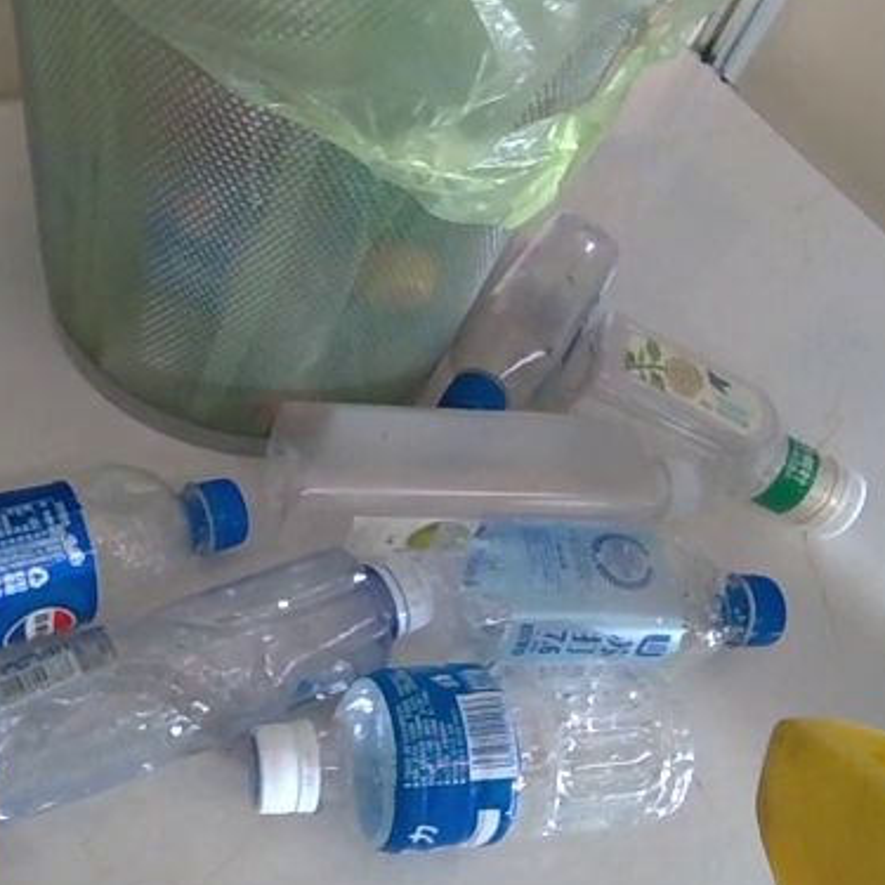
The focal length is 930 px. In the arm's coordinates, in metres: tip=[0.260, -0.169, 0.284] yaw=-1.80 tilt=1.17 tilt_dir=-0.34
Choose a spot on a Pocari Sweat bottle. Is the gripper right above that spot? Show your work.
Pocari Sweat bottle: pixel (461, 756)
Going straight down, the gripper lands: below the picture
Gap right in the picture ≈ 0.083 m
Gap up in the picture ≈ 0.084 m
Picture right, in the arm's axes = (cos(yaw), sin(yaw)) = (cos(-1.80), sin(-1.80)) = (-0.227, -0.974)
Picture up, in the arm's axes = (-sin(yaw), cos(yaw)) = (0.974, -0.227)
Move = gap right · picture right + gap up · picture up = 0.083 · (-0.227, -0.974) + 0.084 · (0.974, -0.227) = (0.063, -0.100) m
New position = tip + move = (0.260, -0.169) + (0.063, -0.100) = (0.323, -0.269) m
Length of the move = √(0.063² + (-0.100)²) = 0.118 m
Lined up (within 0.02 m)? 0.118 ≥ 0.02, so no
